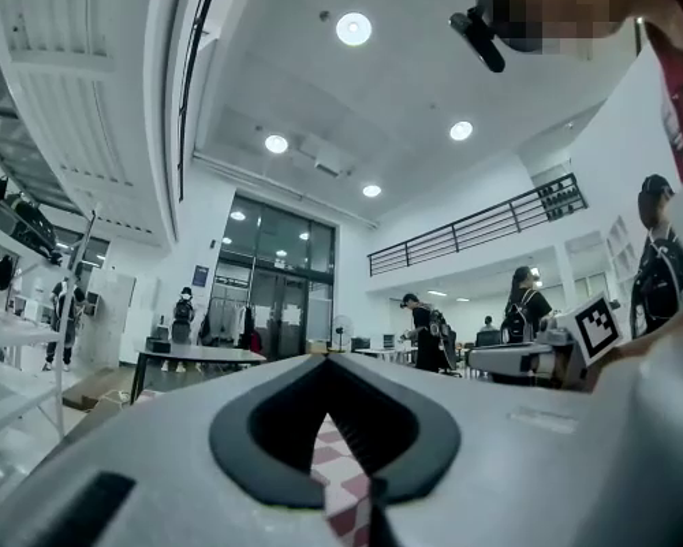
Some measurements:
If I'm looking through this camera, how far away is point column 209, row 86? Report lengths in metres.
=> 2.351 metres
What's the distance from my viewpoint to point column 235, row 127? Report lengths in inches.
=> 160.0 inches
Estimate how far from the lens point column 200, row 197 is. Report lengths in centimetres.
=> 405.4 centimetres
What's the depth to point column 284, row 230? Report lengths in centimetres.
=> 576.5 centimetres
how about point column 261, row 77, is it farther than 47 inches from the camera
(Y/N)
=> Y
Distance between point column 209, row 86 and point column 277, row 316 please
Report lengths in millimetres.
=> 5286 millimetres
